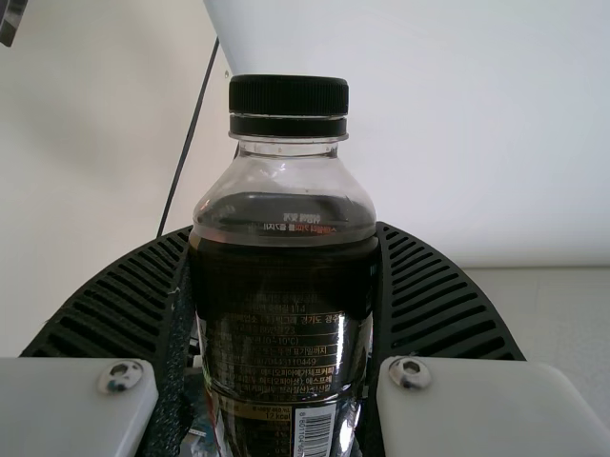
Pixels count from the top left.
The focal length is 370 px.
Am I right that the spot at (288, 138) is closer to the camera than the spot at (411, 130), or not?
Yes

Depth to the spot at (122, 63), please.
43.0 centimeters

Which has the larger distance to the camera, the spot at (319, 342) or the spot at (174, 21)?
The spot at (174, 21)

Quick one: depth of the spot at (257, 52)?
69.4 centimeters

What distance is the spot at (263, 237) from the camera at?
10.0 centimeters

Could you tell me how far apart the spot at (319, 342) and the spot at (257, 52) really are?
69.3 centimeters

